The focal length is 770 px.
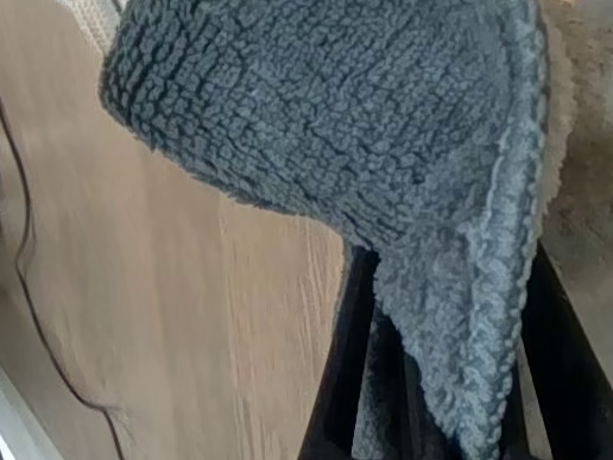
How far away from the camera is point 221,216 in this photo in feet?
1.925

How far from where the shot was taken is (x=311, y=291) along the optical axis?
508 mm

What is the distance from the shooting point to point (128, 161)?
2.361 ft

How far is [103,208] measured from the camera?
83.2 cm

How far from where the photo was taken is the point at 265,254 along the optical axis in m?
0.546

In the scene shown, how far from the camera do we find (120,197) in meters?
0.769

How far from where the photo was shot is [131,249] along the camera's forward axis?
2.605ft

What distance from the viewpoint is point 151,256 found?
746mm
